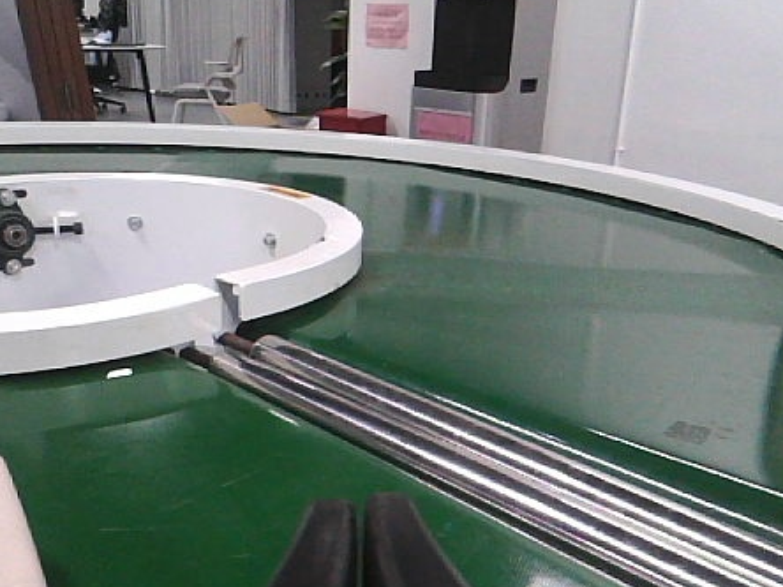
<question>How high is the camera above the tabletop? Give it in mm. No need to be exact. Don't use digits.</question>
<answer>Two hundred fifty-five millimetres</answer>
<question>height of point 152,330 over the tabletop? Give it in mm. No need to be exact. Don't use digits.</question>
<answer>Twenty-five millimetres</answer>
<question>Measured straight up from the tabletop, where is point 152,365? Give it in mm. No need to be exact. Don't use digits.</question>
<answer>Zero millimetres</answer>
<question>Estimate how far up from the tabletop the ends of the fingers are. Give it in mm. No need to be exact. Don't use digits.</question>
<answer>One hundred eighty-four millimetres</answer>
